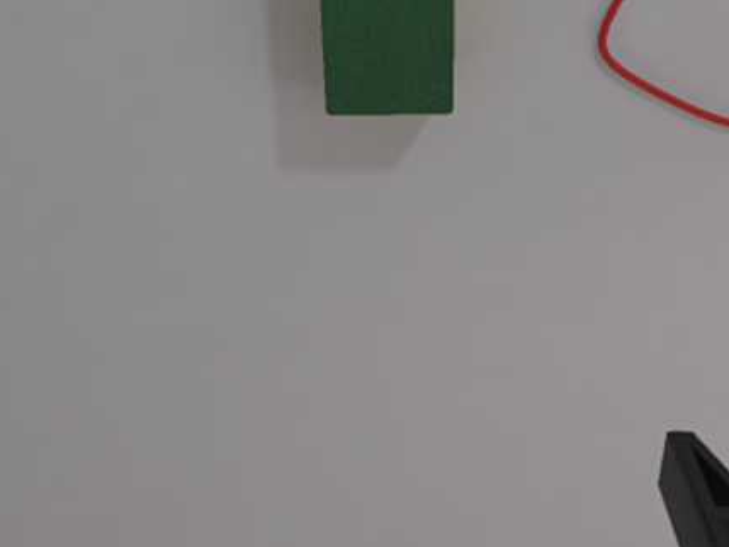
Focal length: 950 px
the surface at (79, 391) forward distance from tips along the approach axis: 31.7 cm
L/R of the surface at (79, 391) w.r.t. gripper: left
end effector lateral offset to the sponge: right: 0.8 cm
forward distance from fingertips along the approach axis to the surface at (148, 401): 31.7 cm
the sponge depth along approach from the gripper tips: 28.7 cm
